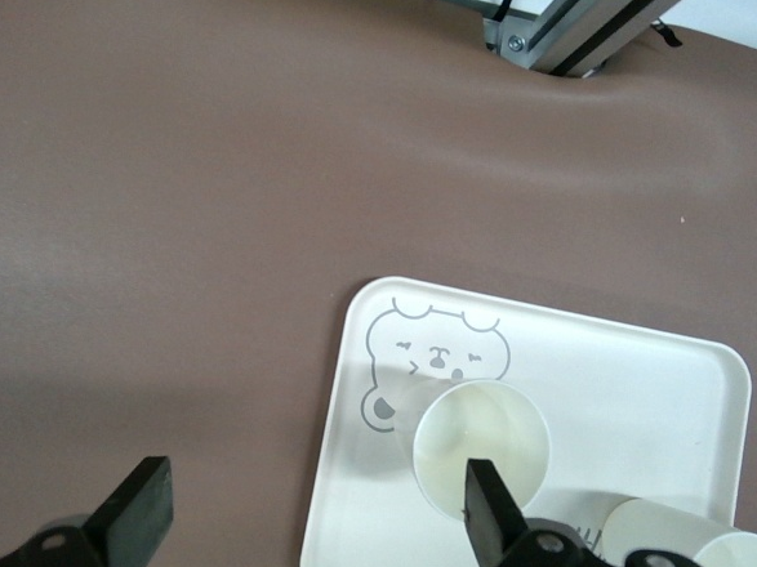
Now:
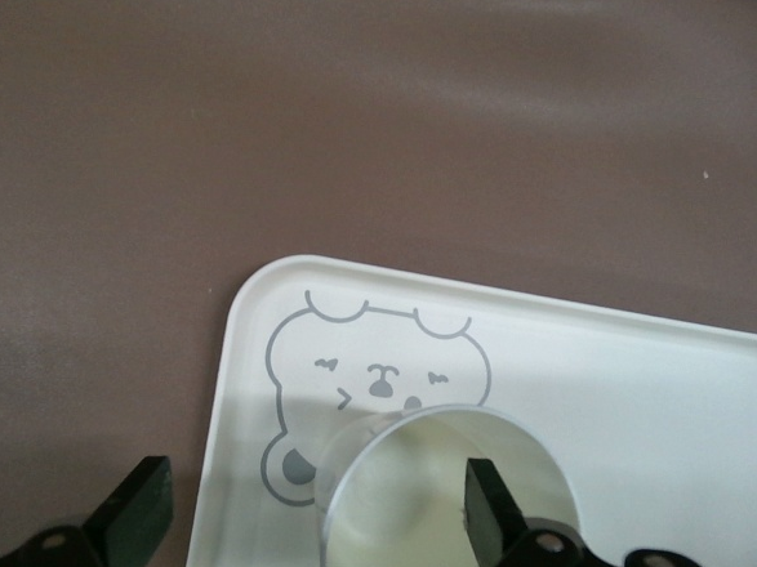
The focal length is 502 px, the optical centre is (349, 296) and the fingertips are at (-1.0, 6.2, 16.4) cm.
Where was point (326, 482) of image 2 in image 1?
[401, 419]
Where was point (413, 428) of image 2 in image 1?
[457, 392]
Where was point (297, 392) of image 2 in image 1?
[384, 362]
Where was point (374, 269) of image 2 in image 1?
[439, 287]
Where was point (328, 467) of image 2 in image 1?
[402, 410]
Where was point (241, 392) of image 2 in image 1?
[351, 360]
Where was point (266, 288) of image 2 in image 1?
[368, 296]
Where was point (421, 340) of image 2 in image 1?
[465, 332]
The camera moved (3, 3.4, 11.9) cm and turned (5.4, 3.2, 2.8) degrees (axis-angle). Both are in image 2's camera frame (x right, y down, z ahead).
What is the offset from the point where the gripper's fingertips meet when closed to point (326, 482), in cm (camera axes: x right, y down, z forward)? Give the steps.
In image 1: (401, 419)
Lens distortion: small
Without the rotation = (401, 419) rotated by (-5.4, -3.2, -2.8) degrees = (381, 468)
Parallax in x = 381 - 326 = 55 px
Pixels from centre = 381 - 349 = 32 px
Depth = (focal length * move right - pixels from centre * move ahead) / parallax = (502 * 3 - 32 * 11.9) / 55 = (1506 - 380.8) / 55 = 1125.2 / 55 = 20.5 cm
Right of the camera = (x - centre x) * depth / focal length = (326 - 349) * 20.5 / 502 = -0.9 cm
Down from the camera = (y - centre y) * depth / focal length = (482 - 296) * 20.5 / 502 = 7.6 cm
Offset = (right, down, depth) - fingertips = (-0.9, 7.6, 20.5) - (-1.0, 6.2, 16.4) = (0.1, 1.4, 4.1) cm
Between the fingers? no
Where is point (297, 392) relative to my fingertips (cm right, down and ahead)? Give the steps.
In image 1: (384, 362)
Lens distortion: small
Without the rotation = (384, 362) rotated by (-5.4, -3.2, -2.8) degrees = (361, 410)
Parallax in x = 361 - 297 = 64 px
Pixels from centre = 361 - 349 = 12 px
Depth = (focal length * move right - pixels from centre * move ahead) / parallax = (502 * 3 - 12 * 11.9) / 64 = (1506 - 142.8) / 64 = 1363.2 / 64 = 21.3 cm
Right of the camera = (x - centre x) * depth / focal length = (297 - 349) * 21.3 / 502 = -2.2 cm
Down from the camera = (y - centre y) * depth / focal length = (392 - 296) * 21.3 / 502 = 4.1 cm
Offset = (right, down, depth) - fingertips = (-2.2, 4.1, 21.3) - (-1.0, 6.2, 16.4) = (-1.2, -2.1, 4.9) cm
Between the fingers? no
